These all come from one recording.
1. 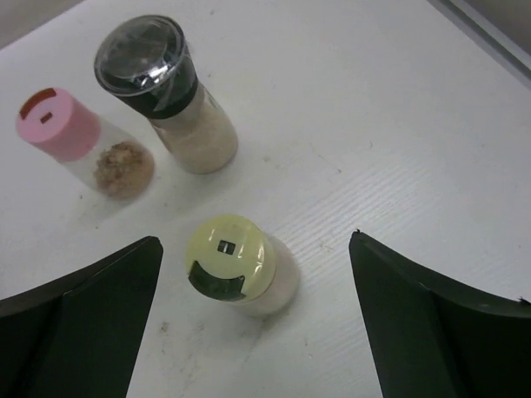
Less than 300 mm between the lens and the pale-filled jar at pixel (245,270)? Yes
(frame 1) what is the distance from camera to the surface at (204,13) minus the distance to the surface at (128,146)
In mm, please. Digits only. 88
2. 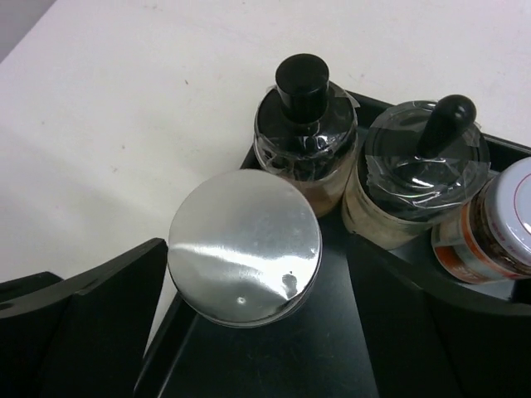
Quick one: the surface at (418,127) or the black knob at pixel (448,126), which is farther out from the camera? surface at (418,127)
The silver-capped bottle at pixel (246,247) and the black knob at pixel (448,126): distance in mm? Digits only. 96
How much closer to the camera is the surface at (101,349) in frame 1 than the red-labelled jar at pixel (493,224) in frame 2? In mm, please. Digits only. 73
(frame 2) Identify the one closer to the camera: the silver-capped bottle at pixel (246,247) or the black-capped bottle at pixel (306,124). silver-capped bottle
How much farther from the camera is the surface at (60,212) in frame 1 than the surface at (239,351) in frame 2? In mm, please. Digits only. 101
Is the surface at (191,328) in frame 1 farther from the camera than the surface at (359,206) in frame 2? Yes
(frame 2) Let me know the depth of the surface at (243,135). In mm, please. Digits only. 300
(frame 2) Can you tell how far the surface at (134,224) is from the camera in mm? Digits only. 283
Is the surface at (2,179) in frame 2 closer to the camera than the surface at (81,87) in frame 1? Yes
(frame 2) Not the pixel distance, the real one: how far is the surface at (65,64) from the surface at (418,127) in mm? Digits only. 370
